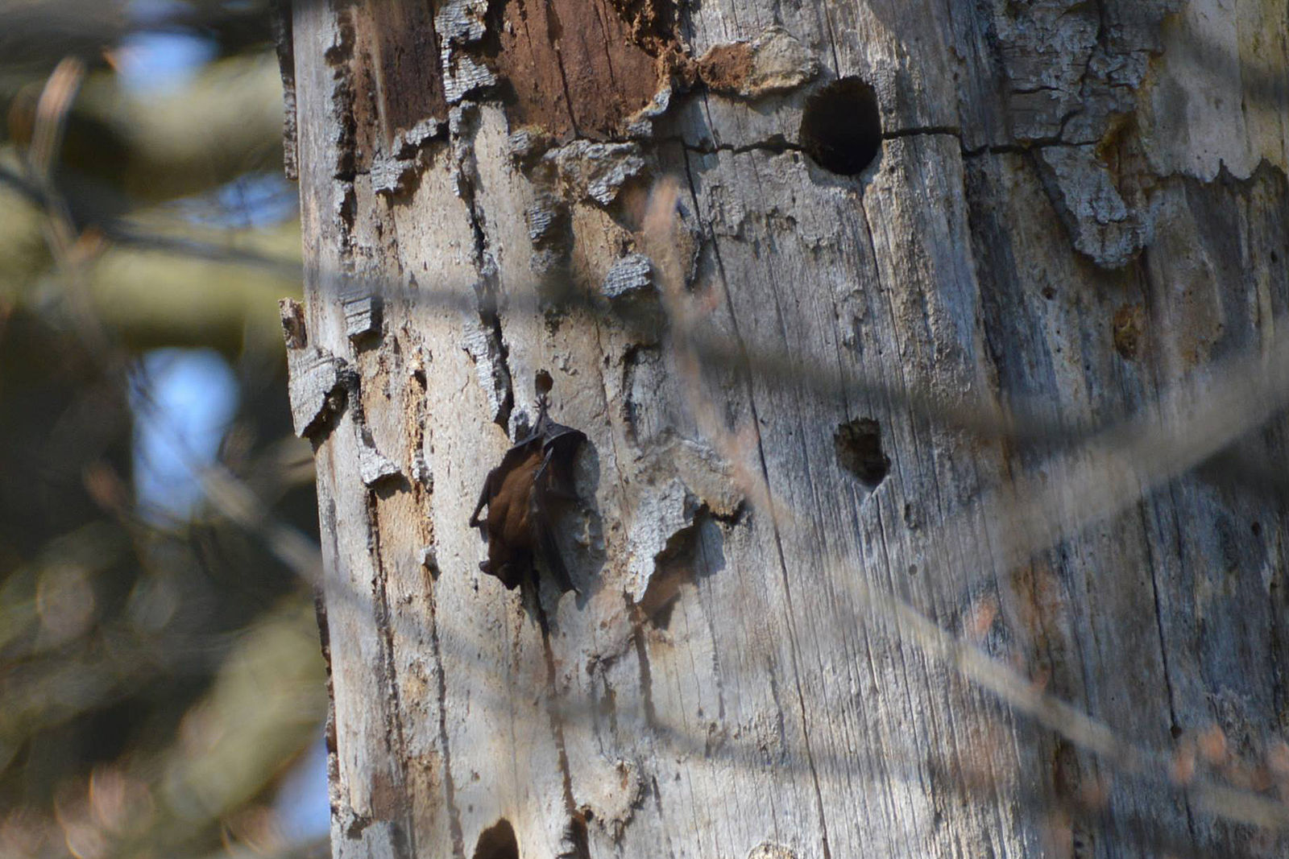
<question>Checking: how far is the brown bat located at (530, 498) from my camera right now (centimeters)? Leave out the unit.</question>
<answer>69.1</answer>
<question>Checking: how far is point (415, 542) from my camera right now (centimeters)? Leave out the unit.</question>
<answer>74.8</answer>
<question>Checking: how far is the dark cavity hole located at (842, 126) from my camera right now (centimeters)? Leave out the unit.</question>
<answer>70.6</answer>
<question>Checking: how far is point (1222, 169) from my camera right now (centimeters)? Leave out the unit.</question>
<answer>71.4</answer>
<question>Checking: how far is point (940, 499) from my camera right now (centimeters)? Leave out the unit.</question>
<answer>66.4</answer>
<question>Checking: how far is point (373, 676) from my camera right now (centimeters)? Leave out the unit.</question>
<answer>75.5</answer>
